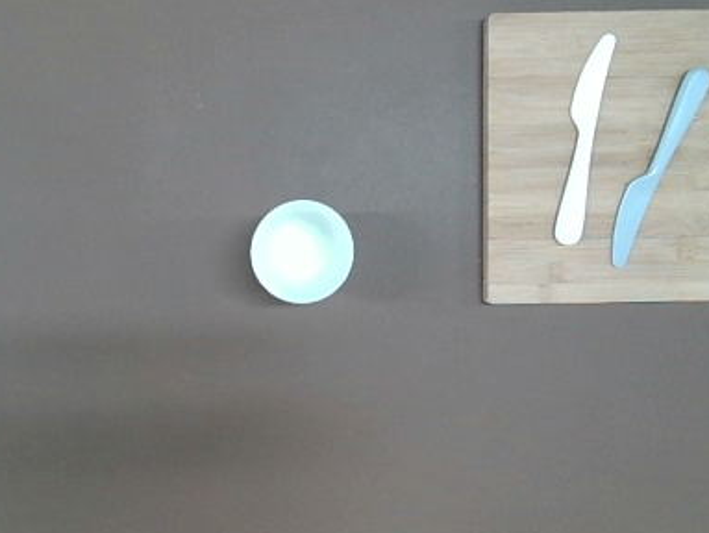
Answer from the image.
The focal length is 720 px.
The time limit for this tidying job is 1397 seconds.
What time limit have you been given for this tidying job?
1397 seconds
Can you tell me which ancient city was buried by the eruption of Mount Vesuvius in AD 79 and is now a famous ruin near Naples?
Pompeii
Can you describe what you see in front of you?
I see a small pale round cup or bowl on a plain grey-brown surface, with a white knife and a light blue knife on a wooden board to the right.
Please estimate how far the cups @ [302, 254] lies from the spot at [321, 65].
0.159 m
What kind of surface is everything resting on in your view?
A plain grey-brown surface
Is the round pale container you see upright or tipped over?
It is upright, with its open top facing up.
